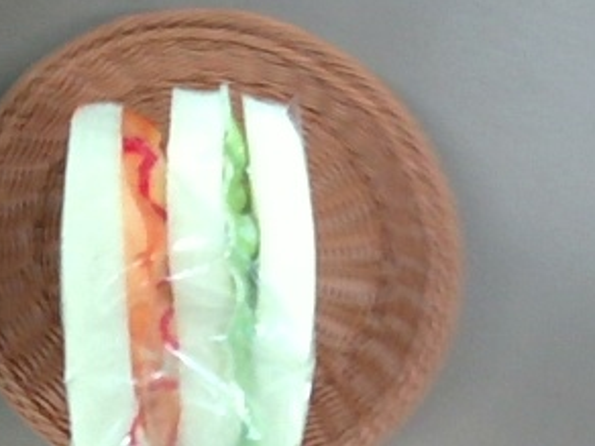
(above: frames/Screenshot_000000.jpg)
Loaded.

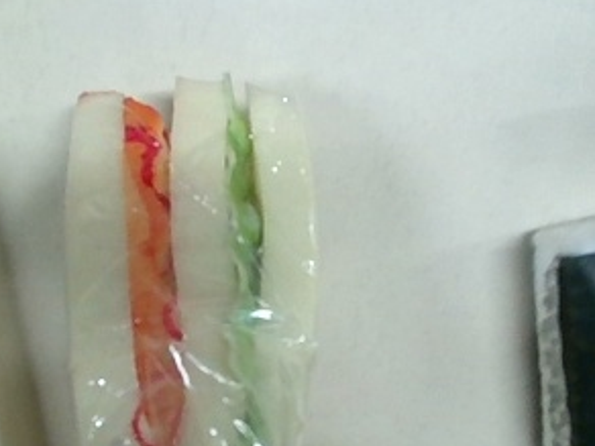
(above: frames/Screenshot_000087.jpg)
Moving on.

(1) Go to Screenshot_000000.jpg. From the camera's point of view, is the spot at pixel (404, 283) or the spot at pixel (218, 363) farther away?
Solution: spot at pixel (404, 283)
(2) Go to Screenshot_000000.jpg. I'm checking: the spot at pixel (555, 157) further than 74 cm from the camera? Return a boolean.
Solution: False
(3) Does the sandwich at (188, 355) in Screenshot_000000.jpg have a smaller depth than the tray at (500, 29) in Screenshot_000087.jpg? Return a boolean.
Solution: True
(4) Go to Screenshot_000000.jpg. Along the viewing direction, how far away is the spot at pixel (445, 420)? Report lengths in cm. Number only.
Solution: 53.2
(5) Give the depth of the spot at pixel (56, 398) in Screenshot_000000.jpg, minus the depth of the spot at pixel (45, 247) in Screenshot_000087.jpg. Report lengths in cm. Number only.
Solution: 29.3
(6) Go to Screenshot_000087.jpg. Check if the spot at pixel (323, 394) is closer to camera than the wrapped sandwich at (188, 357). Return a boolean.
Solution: False
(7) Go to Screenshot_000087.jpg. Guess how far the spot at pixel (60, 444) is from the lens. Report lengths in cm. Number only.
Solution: 21.3
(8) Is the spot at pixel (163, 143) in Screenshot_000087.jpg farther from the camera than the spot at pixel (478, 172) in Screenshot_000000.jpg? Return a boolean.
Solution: False
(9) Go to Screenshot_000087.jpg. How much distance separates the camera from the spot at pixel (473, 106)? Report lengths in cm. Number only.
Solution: 20.8
